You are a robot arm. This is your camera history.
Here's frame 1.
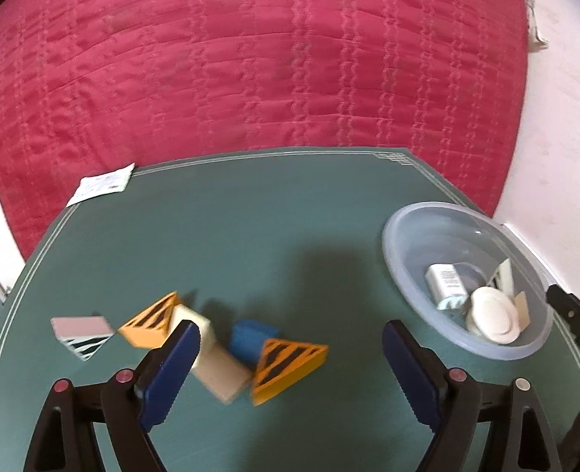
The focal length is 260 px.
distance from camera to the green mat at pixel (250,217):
32.4 centimetres
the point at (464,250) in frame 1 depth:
27.5 centimetres
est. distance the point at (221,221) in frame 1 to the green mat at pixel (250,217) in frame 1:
3.8 centimetres
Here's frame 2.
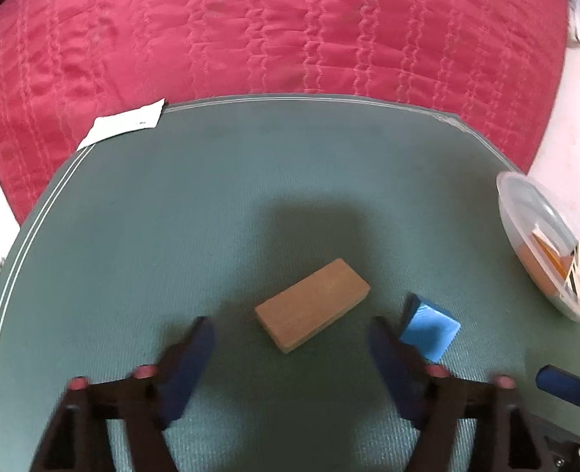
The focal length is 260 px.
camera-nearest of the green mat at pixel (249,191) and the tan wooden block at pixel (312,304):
the tan wooden block
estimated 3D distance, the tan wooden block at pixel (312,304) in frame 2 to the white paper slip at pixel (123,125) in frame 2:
39.7 centimetres
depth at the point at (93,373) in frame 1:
14.8 centimetres
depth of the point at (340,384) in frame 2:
11.2 centimetres
